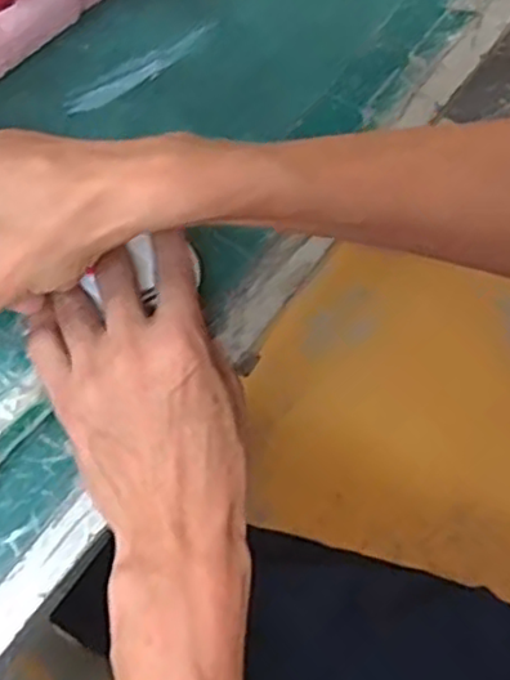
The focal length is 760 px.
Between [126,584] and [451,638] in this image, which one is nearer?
[126,584]

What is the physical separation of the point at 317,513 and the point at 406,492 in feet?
0.41

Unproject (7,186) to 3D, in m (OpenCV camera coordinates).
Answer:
(-0.103, -0.064, 0.306)

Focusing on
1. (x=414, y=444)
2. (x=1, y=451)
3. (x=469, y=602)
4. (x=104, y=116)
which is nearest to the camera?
(x=1, y=451)

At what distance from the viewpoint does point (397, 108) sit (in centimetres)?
47.4

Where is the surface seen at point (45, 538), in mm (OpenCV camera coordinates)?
(-97, 90, 368)

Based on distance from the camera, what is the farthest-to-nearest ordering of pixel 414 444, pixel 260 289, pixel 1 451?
pixel 414 444
pixel 260 289
pixel 1 451

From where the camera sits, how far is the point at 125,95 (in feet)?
1.58

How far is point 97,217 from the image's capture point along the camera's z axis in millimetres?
306

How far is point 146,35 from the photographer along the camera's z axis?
0.51m

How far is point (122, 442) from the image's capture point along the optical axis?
13.25 inches

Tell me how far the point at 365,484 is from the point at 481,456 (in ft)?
0.53

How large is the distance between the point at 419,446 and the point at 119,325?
0.84 metres

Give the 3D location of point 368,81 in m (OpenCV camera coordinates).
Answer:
(0.076, -0.171, 0.487)

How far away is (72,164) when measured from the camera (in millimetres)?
306

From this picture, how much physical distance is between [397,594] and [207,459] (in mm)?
263

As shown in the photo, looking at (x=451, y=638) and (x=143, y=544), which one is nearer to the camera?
(x=143, y=544)

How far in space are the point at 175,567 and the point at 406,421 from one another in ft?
2.72

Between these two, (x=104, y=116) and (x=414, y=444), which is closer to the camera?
(x=104, y=116)

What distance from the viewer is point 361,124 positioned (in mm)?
476

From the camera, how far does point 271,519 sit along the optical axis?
1.06 m

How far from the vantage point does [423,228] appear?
0.32 metres
